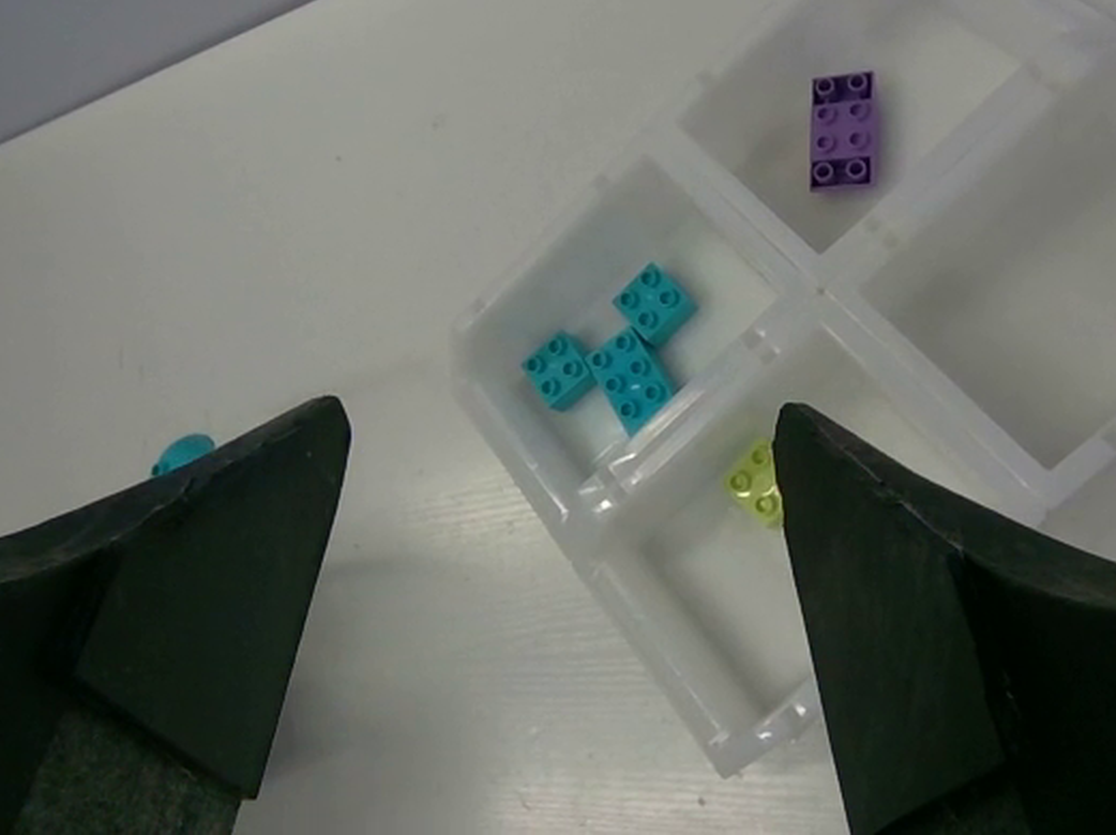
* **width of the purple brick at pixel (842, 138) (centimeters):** 3.2
